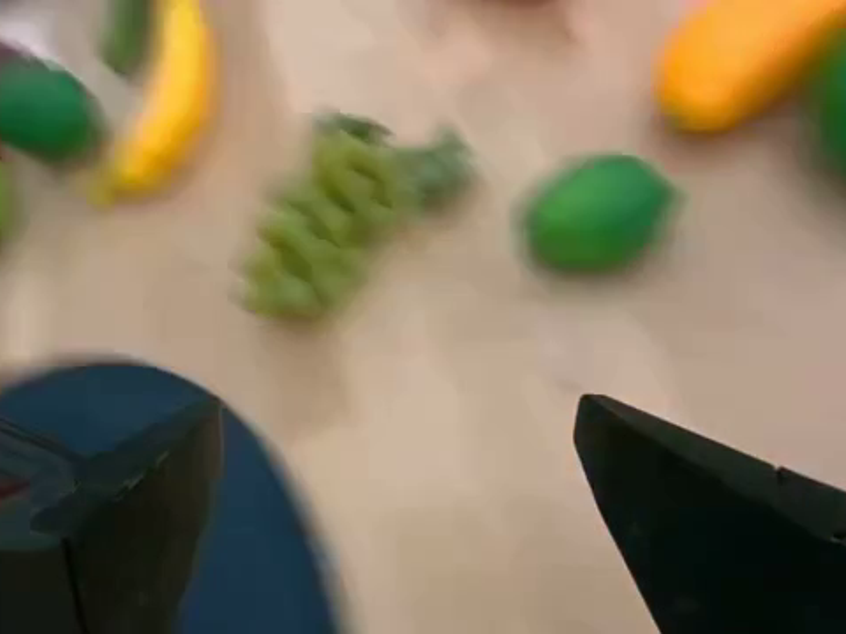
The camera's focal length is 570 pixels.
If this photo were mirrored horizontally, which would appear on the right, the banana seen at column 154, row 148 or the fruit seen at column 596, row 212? the banana
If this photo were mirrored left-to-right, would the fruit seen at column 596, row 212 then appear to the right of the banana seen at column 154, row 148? no
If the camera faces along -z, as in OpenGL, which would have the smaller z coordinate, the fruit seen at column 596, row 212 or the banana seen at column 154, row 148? the banana
